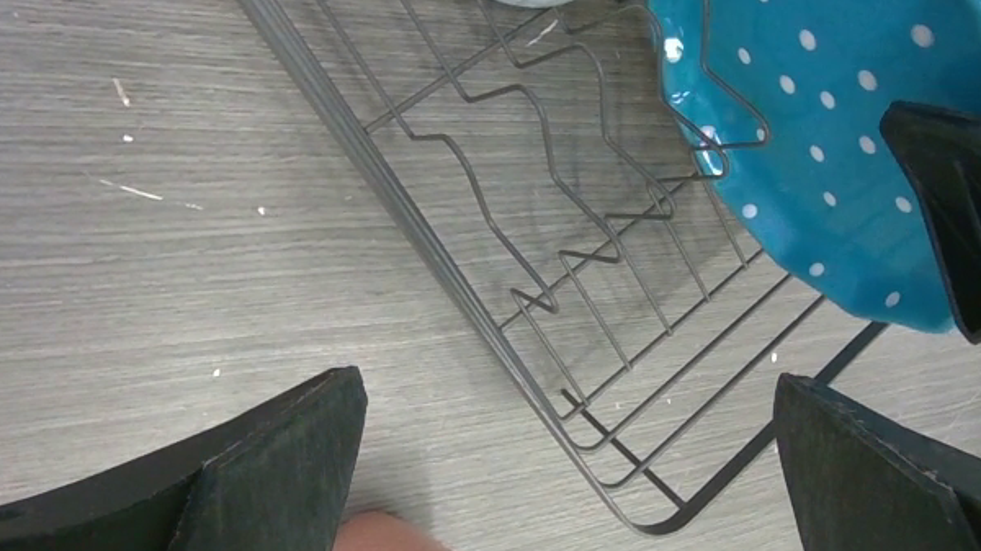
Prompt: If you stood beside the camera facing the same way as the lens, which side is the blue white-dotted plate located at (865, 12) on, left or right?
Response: Right.

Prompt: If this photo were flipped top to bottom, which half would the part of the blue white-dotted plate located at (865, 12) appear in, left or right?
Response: Right.

